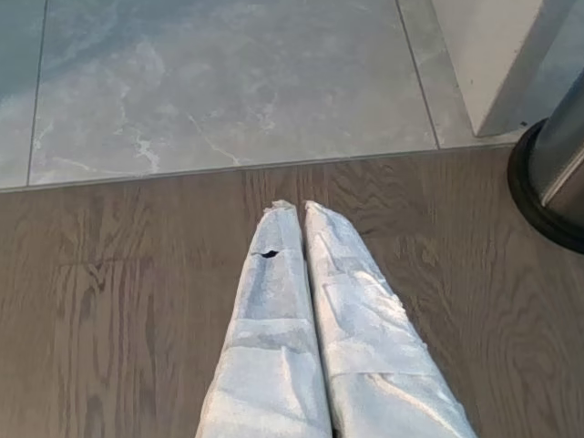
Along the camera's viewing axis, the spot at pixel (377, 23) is 1036 mm out.
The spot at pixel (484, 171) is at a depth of 890 mm.
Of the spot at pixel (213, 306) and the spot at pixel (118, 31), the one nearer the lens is the spot at pixel (213, 306).
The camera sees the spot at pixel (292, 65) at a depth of 981 mm.
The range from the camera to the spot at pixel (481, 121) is 895 mm.
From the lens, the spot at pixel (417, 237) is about 831 mm away.
